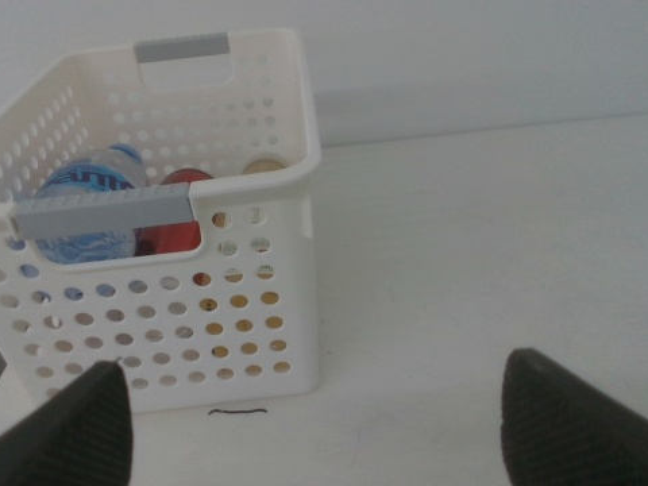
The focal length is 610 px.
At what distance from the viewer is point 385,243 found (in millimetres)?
458

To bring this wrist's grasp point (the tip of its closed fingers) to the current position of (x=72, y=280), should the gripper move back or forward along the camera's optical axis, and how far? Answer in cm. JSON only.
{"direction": "forward", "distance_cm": 15.2}

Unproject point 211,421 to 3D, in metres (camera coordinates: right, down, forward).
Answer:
(-0.060, 0.096, 0.325)

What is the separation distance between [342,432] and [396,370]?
53 mm

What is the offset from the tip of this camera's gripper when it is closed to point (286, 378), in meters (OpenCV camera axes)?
(-0.020, 0.043, 0.205)

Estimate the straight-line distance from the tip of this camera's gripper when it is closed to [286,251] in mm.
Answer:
153

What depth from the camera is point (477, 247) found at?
44.1cm

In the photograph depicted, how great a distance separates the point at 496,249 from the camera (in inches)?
17.27

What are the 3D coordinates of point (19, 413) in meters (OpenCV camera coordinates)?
(-0.172, 0.096, 0.340)

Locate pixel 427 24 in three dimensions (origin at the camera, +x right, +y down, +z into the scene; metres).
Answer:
(0.094, -0.200, 0.566)

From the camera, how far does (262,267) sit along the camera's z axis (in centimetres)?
27.6

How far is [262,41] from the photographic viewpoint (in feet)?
1.51

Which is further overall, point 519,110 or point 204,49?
point 519,110

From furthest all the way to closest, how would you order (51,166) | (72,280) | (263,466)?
(51,166) → (263,466) → (72,280)

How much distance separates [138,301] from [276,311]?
6.4cm

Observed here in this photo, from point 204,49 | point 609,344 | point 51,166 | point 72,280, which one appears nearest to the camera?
point 72,280

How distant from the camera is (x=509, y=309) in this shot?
0.38 metres

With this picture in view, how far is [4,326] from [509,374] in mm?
252

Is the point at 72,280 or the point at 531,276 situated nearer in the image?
the point at 72,280

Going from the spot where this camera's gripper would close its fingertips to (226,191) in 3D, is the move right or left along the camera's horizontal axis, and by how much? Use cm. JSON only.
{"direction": "left", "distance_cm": 3.8}

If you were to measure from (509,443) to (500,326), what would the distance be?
262mm

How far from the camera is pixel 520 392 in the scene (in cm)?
11.0

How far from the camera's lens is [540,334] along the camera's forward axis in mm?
360

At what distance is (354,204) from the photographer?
1.682 feet

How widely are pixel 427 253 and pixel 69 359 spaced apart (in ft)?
0.82

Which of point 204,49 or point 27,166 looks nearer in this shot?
point 27,166

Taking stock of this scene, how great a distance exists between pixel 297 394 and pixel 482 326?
0.12 meters
